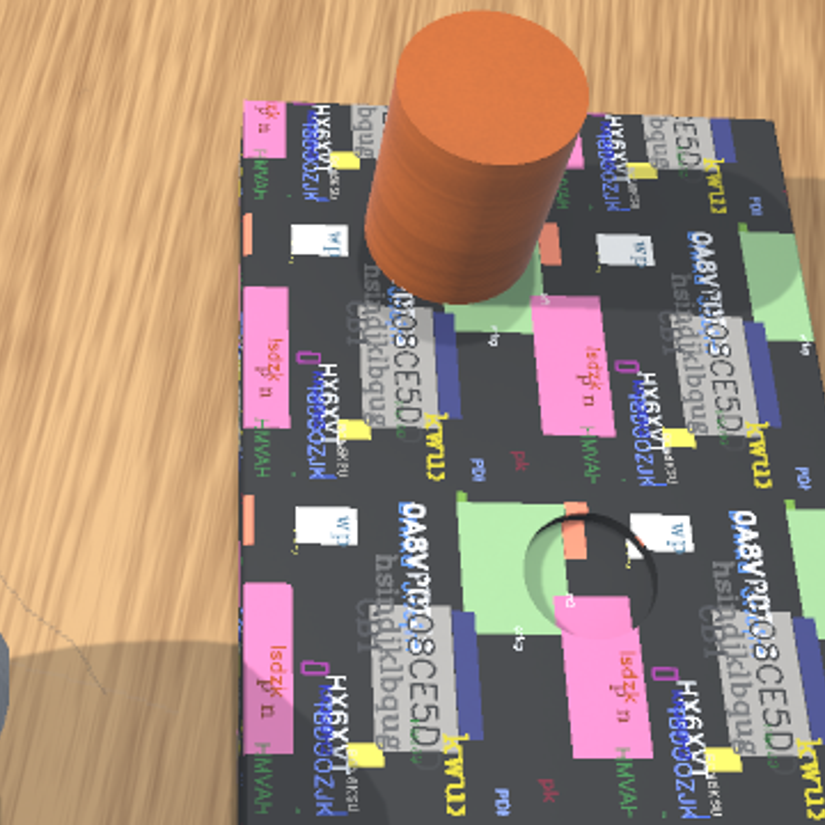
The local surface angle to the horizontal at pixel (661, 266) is 0 degrees.
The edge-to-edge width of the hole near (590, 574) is 22 mm.
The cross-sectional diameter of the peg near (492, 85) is 30 mm.
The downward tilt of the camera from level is 61 degrees.
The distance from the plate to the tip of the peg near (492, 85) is 41 mm.
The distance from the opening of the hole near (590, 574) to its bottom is 3 mm.
